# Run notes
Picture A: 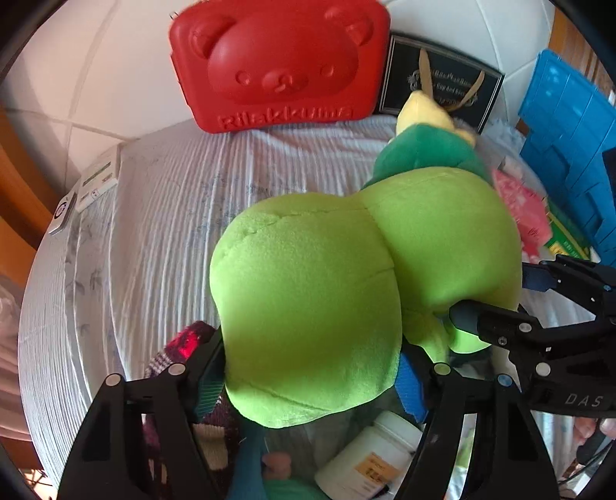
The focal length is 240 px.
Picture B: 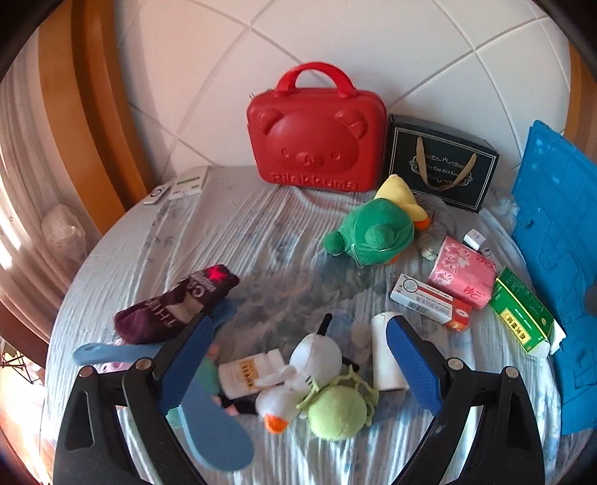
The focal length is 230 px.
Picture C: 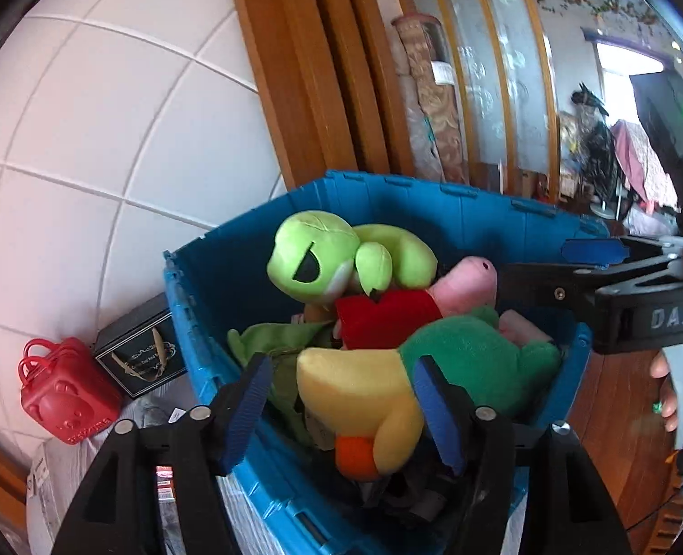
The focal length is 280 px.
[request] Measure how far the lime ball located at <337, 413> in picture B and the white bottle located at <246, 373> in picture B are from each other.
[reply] 0.106 m.
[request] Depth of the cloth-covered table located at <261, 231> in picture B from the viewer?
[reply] 0.440 m.
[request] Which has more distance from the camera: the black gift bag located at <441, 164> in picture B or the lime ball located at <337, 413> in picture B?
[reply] The black gift bag.
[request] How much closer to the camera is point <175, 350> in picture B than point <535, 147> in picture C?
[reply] 0.828 m.
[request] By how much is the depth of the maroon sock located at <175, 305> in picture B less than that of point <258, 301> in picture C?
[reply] 0.327 m.
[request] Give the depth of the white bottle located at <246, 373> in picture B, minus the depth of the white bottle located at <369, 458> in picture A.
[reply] 0.111 m.
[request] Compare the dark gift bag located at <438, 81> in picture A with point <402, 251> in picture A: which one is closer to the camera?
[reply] Point <402, 251> in picture A.
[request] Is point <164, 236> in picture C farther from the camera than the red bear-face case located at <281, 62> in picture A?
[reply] Yes.
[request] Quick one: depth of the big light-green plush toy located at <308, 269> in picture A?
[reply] 0.086 m.
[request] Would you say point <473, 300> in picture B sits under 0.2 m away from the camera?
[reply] No.
